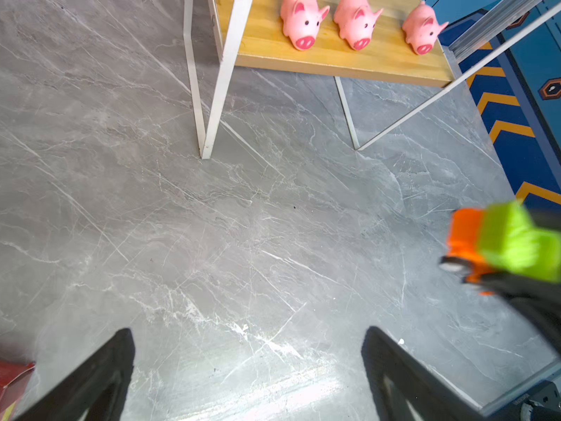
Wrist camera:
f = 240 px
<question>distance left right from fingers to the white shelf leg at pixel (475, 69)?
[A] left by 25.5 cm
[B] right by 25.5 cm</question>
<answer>B</answer>
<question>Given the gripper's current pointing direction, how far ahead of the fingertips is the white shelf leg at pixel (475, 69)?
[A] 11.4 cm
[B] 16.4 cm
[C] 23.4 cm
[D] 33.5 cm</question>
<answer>C</answer>
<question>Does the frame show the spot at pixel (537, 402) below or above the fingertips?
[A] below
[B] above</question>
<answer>A</answer>
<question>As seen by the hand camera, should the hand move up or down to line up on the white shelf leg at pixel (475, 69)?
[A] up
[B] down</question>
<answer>A</answer>
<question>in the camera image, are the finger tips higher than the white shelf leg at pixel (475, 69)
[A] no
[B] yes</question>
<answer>A</answer>
